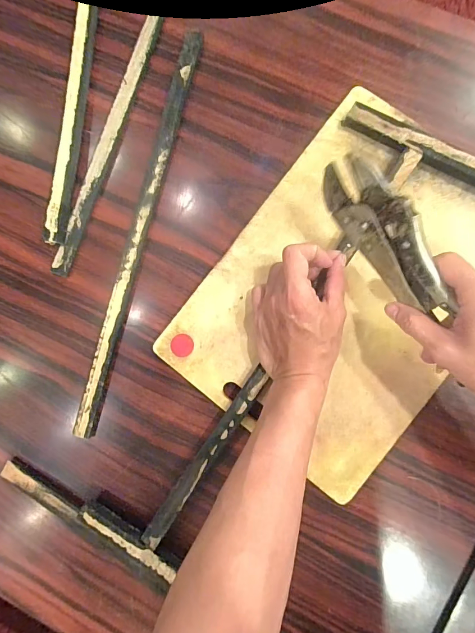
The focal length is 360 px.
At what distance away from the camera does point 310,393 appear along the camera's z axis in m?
0.296

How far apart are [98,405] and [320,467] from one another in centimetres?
24.3

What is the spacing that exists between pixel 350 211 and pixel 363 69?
0.646 feet

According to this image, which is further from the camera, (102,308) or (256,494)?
(102,308)

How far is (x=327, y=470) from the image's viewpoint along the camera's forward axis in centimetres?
35.9

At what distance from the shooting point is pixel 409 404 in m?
0.355

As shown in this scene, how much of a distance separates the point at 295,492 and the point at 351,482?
5.39 inches

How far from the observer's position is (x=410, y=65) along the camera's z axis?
38.4cm

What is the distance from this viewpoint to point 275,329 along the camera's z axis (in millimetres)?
320

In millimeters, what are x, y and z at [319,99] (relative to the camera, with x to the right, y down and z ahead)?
(88, -235, 388)

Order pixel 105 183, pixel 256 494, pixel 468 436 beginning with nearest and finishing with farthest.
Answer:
pixel 256 494 < pixel 468 436 < pixel 105 183

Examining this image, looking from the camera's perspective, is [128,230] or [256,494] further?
[128,230]

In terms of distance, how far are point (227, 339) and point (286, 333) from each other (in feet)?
0.277

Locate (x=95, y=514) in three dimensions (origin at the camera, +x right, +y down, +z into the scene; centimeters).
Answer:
(-14.5, 20.3, 36.7)

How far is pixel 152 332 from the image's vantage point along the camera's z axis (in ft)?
1.283

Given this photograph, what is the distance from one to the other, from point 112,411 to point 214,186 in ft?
0.887

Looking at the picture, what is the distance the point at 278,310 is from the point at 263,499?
14.7 cm

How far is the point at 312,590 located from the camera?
0.370m

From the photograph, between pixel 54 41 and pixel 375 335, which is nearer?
pixel 375 335

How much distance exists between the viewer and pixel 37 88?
0.419 meters

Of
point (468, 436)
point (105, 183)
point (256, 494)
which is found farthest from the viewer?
point (105, 183)

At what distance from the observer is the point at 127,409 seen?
1.290 ft

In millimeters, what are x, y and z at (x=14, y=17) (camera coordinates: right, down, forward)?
(-264, -354, 426)
